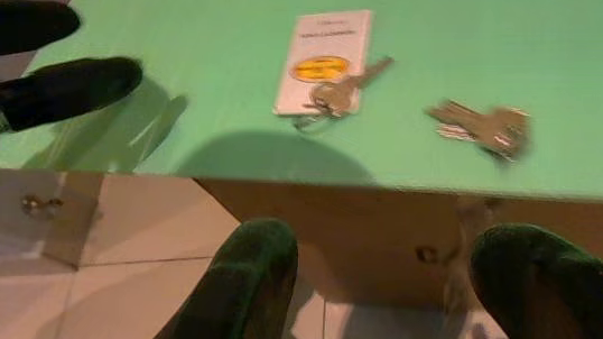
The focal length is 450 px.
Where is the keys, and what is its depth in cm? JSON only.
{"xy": [484, 127], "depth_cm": 21.1}
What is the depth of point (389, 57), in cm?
24.7
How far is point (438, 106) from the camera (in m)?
0.225
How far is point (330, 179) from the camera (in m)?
0.222
